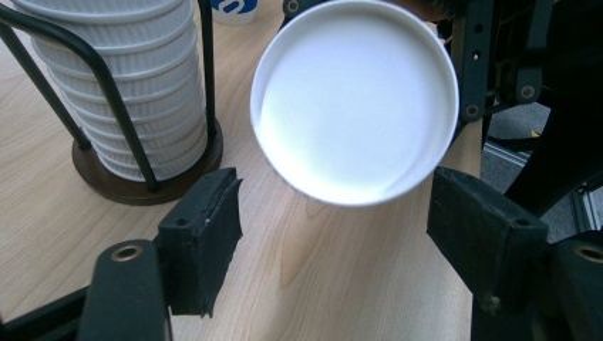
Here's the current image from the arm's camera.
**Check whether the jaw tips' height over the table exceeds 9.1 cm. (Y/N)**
Y

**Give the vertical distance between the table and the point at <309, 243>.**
0.0 cm

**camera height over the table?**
20.9 cm

